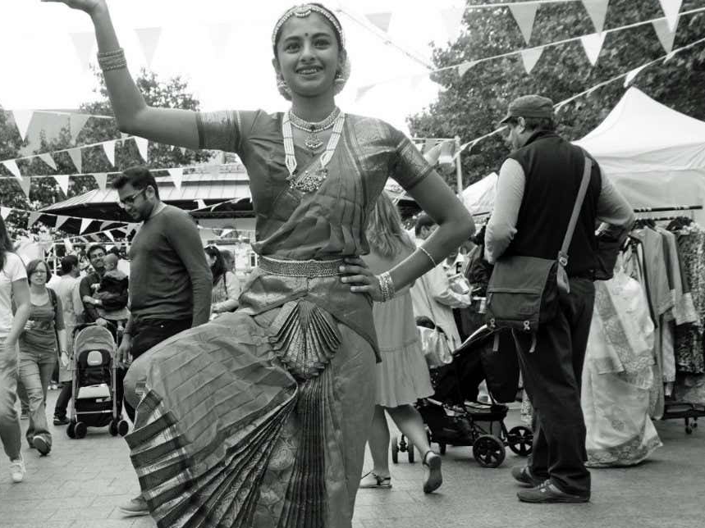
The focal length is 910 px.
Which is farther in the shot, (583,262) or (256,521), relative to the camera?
(583,262)

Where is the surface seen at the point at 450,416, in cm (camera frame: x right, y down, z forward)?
(78, 123, 746)

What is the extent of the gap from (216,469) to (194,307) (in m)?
3.08

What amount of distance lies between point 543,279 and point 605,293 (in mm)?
1887

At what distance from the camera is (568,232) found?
226 inches

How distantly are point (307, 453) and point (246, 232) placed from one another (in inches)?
1718

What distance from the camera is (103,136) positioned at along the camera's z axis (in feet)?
161

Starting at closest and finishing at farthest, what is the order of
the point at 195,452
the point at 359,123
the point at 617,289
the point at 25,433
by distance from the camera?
the point at 195,452 → the point at 359,123 → the point at 617,289 → the point at 25,433

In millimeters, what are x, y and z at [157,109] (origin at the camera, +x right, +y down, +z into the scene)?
(-537, -426, 2486)

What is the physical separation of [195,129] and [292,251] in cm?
43

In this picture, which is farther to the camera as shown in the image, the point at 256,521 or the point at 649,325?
the point at 649,325

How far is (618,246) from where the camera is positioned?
6.20 metres

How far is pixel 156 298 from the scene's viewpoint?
5.26 m

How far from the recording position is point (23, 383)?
764 cm

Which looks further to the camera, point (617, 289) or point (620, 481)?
point (617, 289)

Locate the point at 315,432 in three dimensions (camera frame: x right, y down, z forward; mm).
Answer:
(-99, 449, 2422)

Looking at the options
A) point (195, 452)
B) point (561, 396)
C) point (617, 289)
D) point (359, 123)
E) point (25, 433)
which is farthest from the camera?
point (25, 433)

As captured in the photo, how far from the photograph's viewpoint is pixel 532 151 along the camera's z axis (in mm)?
5754

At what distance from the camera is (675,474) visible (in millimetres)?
6462

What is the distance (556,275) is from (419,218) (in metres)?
3.16

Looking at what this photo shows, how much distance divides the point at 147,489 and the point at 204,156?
135 feet

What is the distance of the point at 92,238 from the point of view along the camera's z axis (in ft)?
135

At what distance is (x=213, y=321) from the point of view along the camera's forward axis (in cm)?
243
